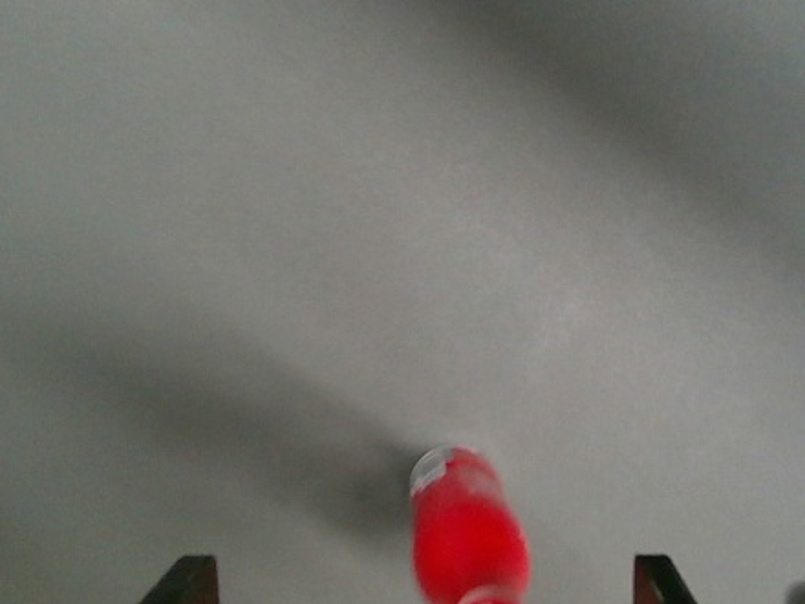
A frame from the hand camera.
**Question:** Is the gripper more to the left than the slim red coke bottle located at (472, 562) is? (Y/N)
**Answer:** Y

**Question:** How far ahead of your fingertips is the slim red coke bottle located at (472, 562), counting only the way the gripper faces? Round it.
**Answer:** 4 inches

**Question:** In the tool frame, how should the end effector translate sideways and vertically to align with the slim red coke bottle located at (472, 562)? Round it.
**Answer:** 1 inch to the right, 2 inches down

